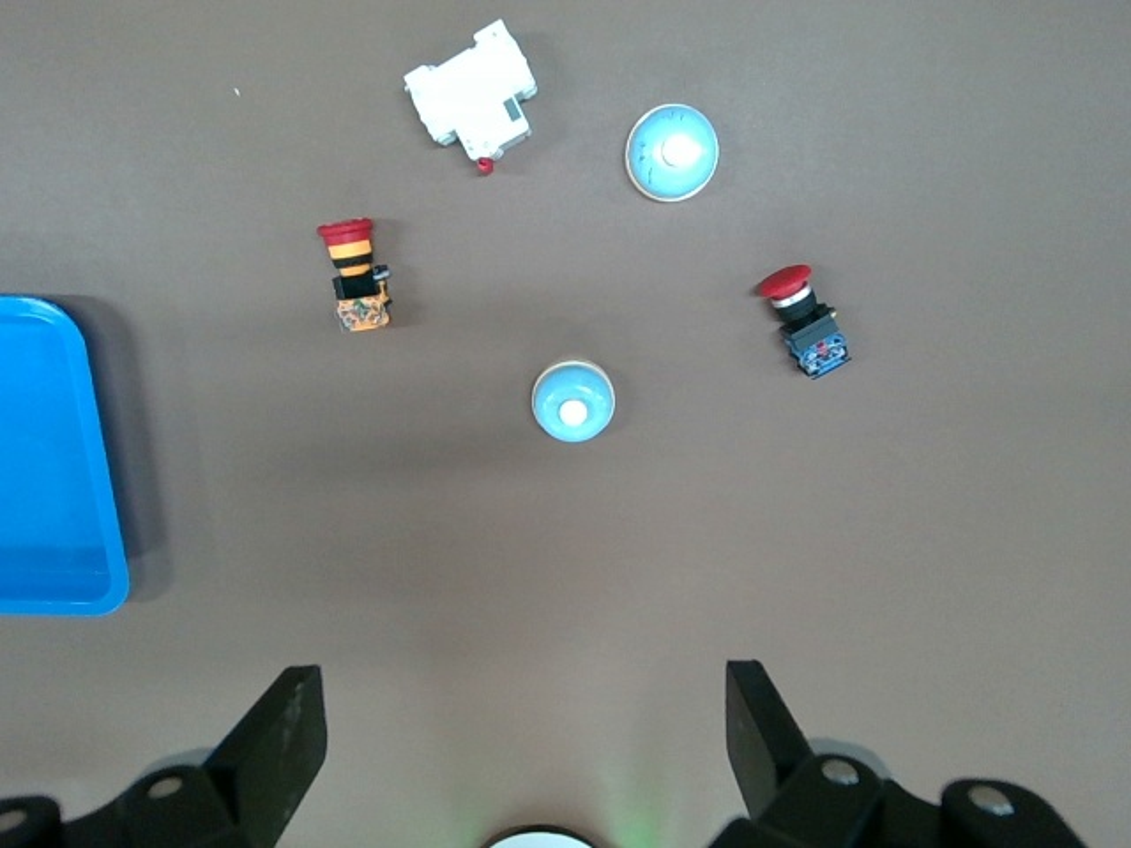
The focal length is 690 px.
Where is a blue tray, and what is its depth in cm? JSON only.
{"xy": [60, 534], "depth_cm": 57.5}
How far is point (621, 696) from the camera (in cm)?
61.6
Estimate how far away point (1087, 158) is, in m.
0.478
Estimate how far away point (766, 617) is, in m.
0.590
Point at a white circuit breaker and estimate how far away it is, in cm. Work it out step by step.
Position in the image: (469, 96)
Endpoints: (428, 130), (529, 70)
Span in pixels = √((529 − 428)² + (130 − 70)²) = 117 px
Real span ≈ 7.7 cm
Distance = focal length × real span / span in pixels = 690 × 7.7 / 117 = 45.4 cm
